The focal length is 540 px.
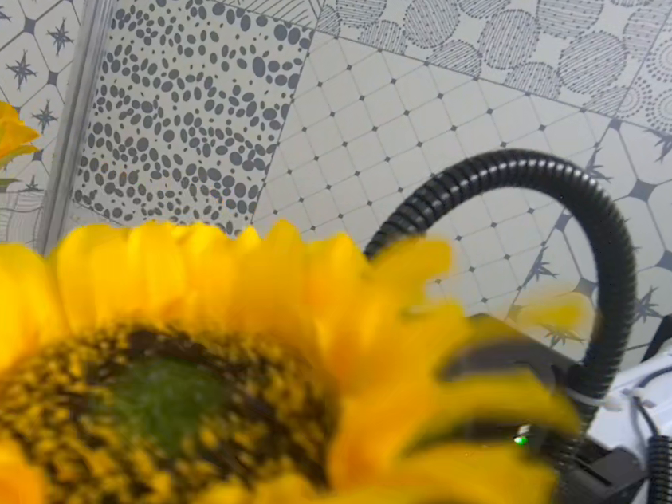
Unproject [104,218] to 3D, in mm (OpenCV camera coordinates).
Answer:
(-382, -55, 839)

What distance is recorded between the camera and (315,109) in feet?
2.481

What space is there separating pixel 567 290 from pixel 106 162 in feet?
2.183

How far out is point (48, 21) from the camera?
0.714 m

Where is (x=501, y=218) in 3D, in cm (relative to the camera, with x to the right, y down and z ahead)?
(18.6, -3.4, 73.5)

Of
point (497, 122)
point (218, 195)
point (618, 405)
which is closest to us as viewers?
point (618, 405)

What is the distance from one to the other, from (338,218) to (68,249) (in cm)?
67.5

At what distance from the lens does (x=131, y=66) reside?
2.635 feet

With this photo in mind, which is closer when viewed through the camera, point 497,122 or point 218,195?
point 497,122

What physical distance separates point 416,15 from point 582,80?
0.634ft

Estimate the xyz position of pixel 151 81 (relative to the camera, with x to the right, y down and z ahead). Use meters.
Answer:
(-0.281, -0.243, 0.798)

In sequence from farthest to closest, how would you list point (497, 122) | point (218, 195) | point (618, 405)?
1. point (218, 195)
2. point (497, 122)
3. point (618, 405)

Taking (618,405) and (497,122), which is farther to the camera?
(497,122)

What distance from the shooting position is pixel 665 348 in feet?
1.527

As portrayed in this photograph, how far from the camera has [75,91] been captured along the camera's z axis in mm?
803

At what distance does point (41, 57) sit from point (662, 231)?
2.631 ft

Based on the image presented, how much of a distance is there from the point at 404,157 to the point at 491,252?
0.501 ft

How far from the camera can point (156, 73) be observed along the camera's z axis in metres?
0.796

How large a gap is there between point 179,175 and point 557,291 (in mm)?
519

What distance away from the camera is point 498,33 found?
71.3 cm

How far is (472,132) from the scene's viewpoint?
73.0 centimetres

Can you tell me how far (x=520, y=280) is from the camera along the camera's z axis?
29.17 inches
